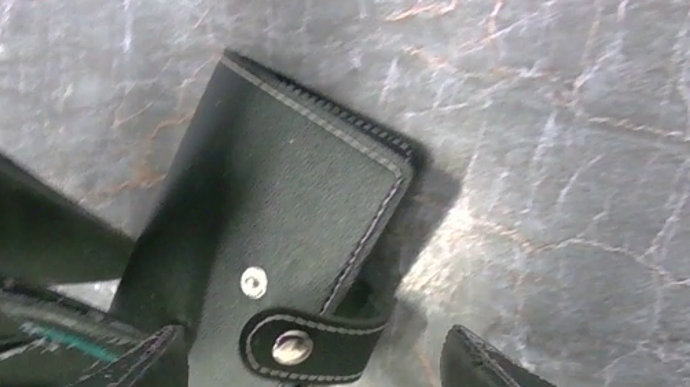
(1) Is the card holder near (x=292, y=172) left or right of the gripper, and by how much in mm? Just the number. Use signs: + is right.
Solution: -6
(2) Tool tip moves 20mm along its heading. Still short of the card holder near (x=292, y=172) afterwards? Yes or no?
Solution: Yes.
